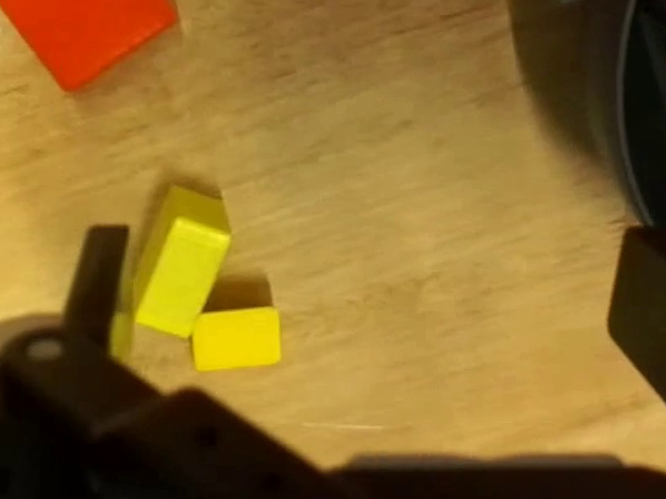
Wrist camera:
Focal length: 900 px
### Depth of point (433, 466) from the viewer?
Point (433, 466) sits about 101 mm away.

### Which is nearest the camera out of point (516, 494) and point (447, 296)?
Point (516, 494) is the nearer one.

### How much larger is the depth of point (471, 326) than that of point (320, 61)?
About 51 mm further away.

